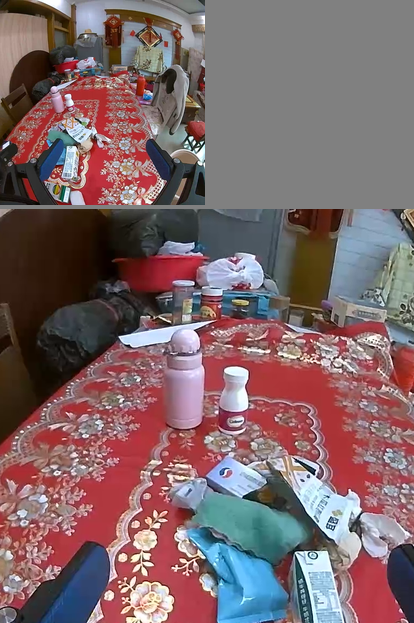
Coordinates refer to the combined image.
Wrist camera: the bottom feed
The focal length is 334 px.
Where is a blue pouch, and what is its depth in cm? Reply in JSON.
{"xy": [245, 584], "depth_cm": 30.3}
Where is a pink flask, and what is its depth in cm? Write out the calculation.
Location: (183, 386)
Edges: (163, 379), (204, 379)
Size in pixels = 204 - 163 = 41 px
Real size ≈ 6.7 cm
Distance = focal length · real size / size in pixels = 334 · 6.7 / 41 = 54.6 cm
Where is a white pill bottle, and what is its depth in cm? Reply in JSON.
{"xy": [233, 401], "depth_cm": 53.7}
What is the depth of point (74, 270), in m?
1.131
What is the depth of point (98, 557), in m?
0.101
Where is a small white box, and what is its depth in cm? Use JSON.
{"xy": [233, 478], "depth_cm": 44.4}
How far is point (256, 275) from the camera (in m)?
1.362
